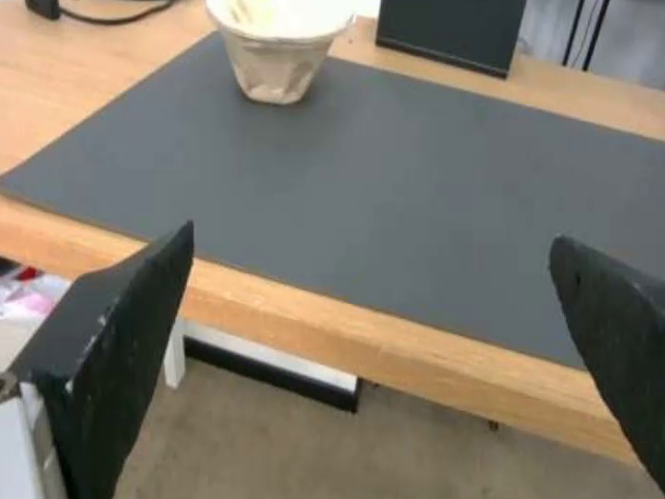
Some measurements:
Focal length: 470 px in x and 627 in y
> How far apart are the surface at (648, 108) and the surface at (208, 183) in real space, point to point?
64.9cm
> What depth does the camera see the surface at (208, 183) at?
34.0cm
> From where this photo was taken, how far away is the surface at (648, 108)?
66.7cm
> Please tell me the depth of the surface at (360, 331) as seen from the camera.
26.5cm
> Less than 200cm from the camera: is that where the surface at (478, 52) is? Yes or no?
yes
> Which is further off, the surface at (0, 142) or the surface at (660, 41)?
the surface at (660, 41)
